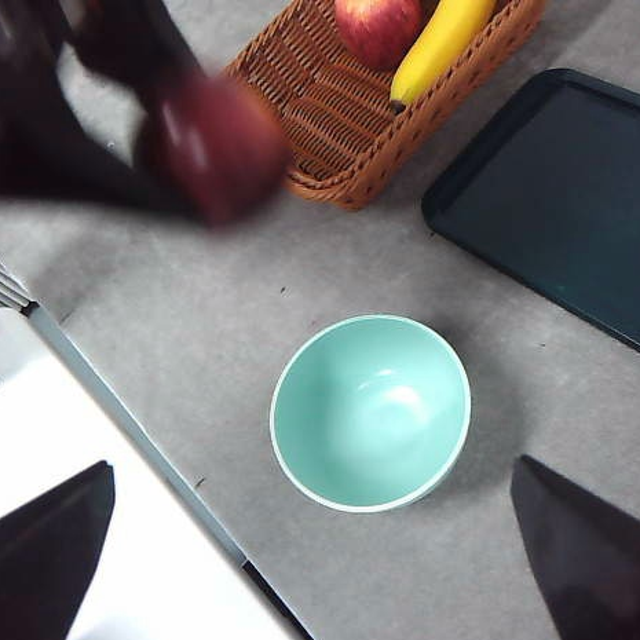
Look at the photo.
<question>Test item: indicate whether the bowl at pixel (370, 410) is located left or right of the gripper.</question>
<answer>To line up with the bowl at pixel (370, 410), the gripper must shift right.</answer>
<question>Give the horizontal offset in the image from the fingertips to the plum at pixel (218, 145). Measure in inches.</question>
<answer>Relative to the jaws, the side-to-side position of the plum at pixel (218, 145) is 1.5in left.</answer>
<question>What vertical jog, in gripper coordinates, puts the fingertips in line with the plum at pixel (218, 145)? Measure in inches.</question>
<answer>In the gripper's frame, the vertical correction needed to align with the plum at pixel (218, 145) is 2.0in up.</answer>
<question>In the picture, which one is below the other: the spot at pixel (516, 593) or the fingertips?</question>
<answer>In the picture, the spot at pixel (516, 593) is below the fingertips.</answer>
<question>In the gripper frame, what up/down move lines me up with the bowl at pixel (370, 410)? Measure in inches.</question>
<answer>In gripper coordinates, the vertical correction needed to align with the bowl at pixel (370, 410) is 5.0in down.</answer>
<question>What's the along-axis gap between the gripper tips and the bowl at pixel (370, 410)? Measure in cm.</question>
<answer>Along the tool axis, the bowl at pixel (370, 410) sits beyond the tool tip by 25.7cm.</answer>
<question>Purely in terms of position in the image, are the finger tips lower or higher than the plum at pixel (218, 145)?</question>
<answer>The finger tips are lower in the image.</answer>
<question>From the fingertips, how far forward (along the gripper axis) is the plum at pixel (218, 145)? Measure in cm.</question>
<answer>The forward distance from the fingertips along the gripper's pointing direction to the plum at pixel (218, 145) is 14.2cm.</answer>
